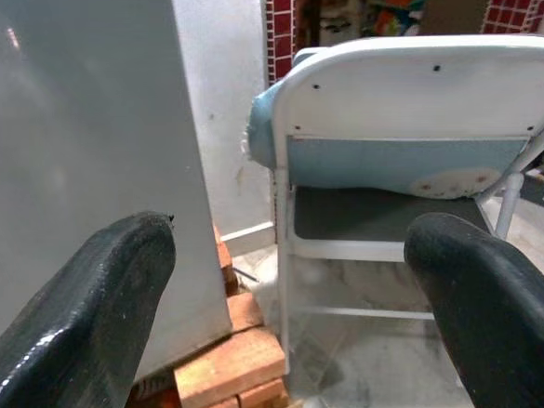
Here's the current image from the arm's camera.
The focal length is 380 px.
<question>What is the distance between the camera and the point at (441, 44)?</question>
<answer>434 mm</answer>
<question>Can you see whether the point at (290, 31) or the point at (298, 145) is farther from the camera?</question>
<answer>The point at (290, 31)</answer>
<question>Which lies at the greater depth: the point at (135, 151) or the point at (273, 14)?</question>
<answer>The point at (273, 14)</answer>
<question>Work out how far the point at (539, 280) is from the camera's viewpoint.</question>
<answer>66 mm</answer>
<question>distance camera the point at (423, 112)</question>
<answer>533 mm</answer>
